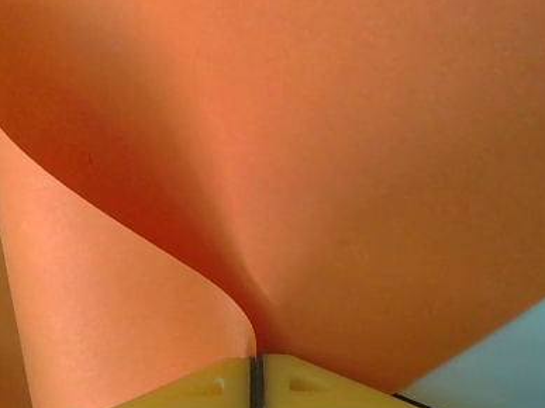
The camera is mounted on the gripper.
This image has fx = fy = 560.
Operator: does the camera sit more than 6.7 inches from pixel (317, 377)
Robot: no
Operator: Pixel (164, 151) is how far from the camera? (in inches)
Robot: Close to 3.6 inches.
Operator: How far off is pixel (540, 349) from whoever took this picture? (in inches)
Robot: I'd estimate 2.9 inches.
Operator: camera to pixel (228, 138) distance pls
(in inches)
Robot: Roughly 3.4 inches from the viewpoint.
